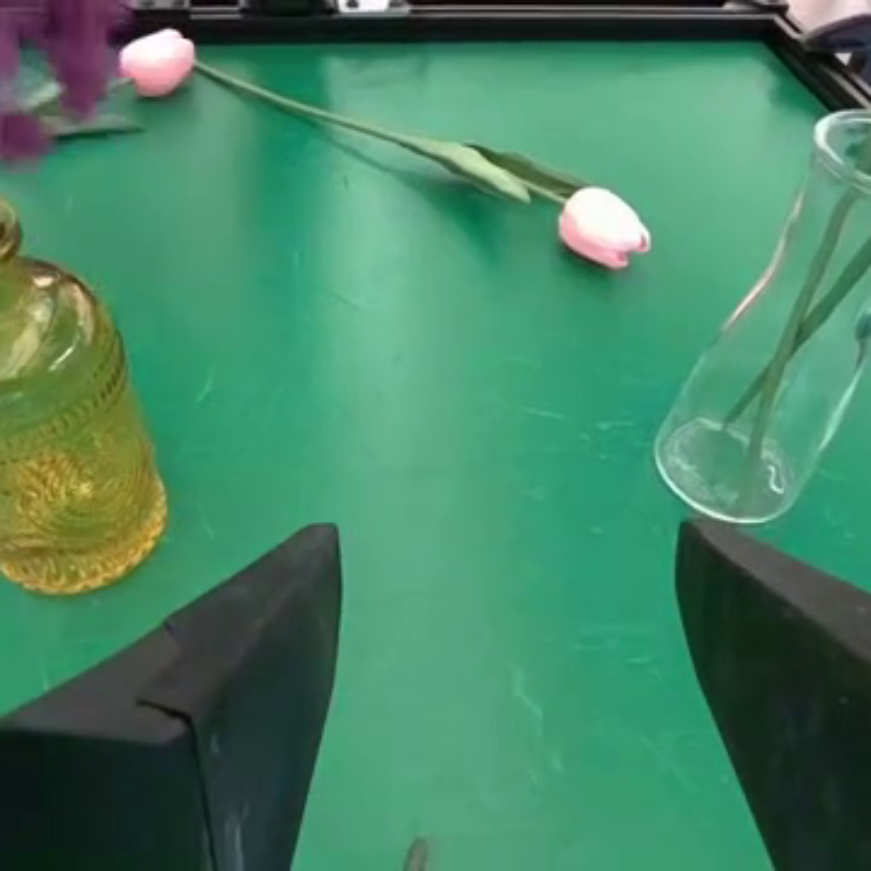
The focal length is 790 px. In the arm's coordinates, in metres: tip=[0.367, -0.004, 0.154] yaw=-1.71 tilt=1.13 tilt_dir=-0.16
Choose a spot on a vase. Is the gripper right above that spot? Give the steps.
Vase: at (3, 376)
Spot straight below the gripper: below the picture
Error right in the picture ≈ -0.120 m
Error up in the picture ≈ 0.089 m
Picture right, in the arm's axes = (cos(yaw), sin(yaw)) = (cos(-1.71), sin(-1.71)) = (-0.139, -0.990)
Picture up, in the arm's axes = (-sin(yaw), cos(yaw)) = (0.990, -0.139)
Move = error right × picture right + error up × picture up = -0.120 × (-0.139, -0.990) + 0.089 × (0.990, -0.139) = (0.105, 0.106) m
New position = tip + move = (0.367, -0.004) + (0.105, 0.106) = (0.472, 0.102) m
Length of the move = √(0.105² + 0.106²) = 0.149 m
Lined up (within 0.02 m)? 0.149 ≥ 0.02, so no
